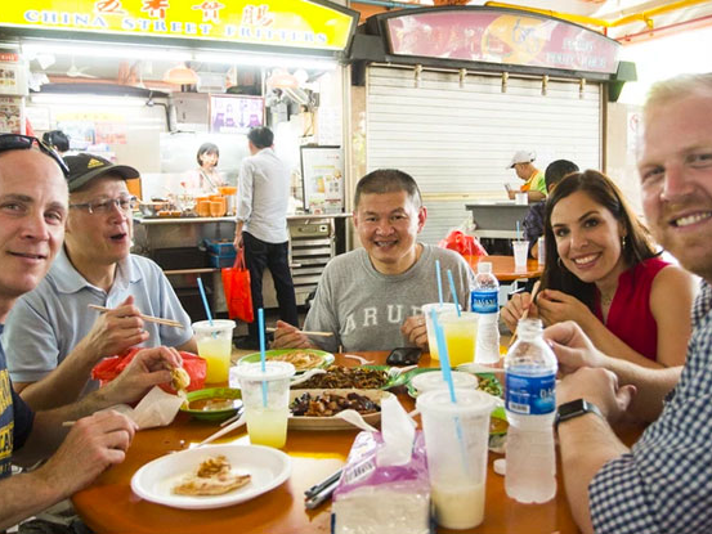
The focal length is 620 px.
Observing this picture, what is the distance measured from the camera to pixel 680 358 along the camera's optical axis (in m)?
2.13

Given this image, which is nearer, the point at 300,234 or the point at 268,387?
the point at 268,387

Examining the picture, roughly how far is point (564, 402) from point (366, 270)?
5.67 feet

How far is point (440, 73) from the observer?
28.4ft

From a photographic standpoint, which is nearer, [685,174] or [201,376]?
[685,174]

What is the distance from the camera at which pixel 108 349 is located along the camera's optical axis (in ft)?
6.54

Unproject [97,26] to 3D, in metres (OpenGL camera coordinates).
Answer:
(-2.60, 2.42, -6.17)

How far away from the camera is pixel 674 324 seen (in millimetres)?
2216

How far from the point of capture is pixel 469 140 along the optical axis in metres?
9.12

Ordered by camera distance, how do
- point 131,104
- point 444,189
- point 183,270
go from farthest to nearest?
point 131,104, point 444,189, point 183,270

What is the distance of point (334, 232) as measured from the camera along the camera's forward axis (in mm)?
8097

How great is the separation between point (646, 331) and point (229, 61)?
6.03 m

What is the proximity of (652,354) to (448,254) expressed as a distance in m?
1.11

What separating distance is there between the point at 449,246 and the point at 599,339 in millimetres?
3491

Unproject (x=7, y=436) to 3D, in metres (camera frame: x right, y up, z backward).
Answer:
(-0.97, -0.47, -1.70)

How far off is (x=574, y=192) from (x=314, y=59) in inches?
220

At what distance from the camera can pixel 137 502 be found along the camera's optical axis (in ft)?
4.48

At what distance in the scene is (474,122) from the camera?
29.9ft

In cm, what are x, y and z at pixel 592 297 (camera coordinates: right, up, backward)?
(102, -13, -269)

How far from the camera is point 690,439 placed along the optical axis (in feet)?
3.26

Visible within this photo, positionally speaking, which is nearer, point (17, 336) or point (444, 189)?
point (17, 336)

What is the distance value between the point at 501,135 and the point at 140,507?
884cm

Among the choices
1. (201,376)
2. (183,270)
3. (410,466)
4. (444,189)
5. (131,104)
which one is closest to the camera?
(410,466)
